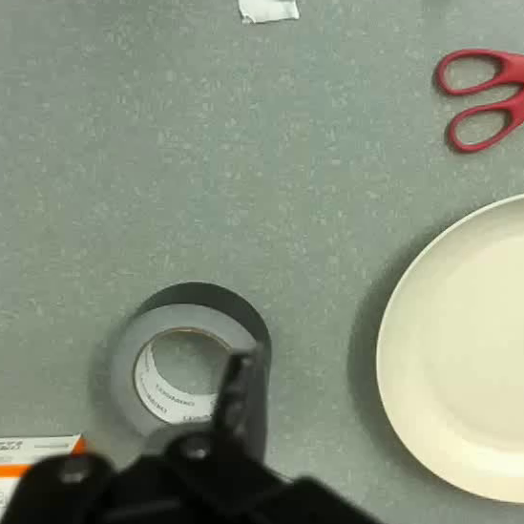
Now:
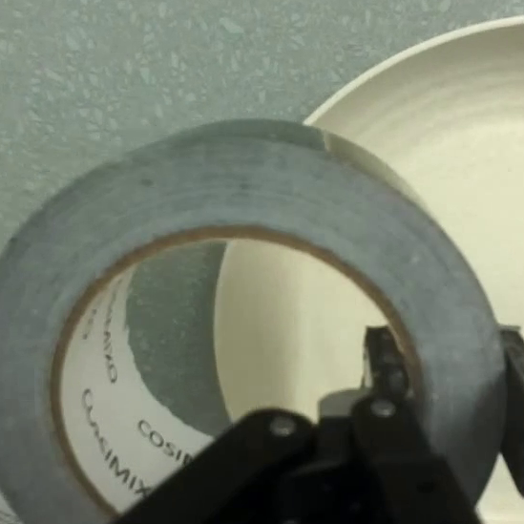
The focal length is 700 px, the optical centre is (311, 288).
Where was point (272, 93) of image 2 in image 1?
[394, 228]
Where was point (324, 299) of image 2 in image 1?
[427, 338]
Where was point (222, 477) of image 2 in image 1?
on the gripper
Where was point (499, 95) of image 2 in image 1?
[520, 224]
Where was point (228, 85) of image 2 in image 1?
[370, 225]
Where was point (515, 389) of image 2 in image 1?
on the gripper
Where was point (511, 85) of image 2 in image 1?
out of view
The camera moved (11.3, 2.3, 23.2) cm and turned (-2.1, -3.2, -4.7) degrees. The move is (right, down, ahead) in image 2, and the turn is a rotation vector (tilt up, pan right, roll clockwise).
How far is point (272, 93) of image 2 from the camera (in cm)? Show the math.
Same point in image 1: (394, 228)
Lens distortion: small
With the camera's turn undone = (394, 228) rotated by (2.1, 3.2, 4.7) degrees = (440, 210)
Disparity in x = 440 − 272 = 168 px
Pixels from centre = 440 − 311 = 129 px
Depth = (focal length × move right − pixels from centre × move ahead) ÷ disparity = (700 × 11.3 − 129 × 23.2) ÷ 168 = (7910 − 2992.8) ÷ 168 = 4917.2 ÷ 168 = 29.3 cm
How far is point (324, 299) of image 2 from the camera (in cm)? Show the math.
Same point in image 1: (427, 338)
Lens distortion: small
With the camera's turn undone = (427, 338) rotated by (2.1, 3.2, 4.7) degrees = (464, 324)
Disparity in x = 464 − 324 = 140 px
Pixels from centre = 464 − 311 = 153 px
Depth = (focal length × move right − pixels from centre × move ahead) ÷ disparity = (700 × 11.3 − 153 × 23.2) ÷ 140 = (7910 − 3549.6) ÷ 140 = 4360.4 ÷ 140 = 31.1 cm
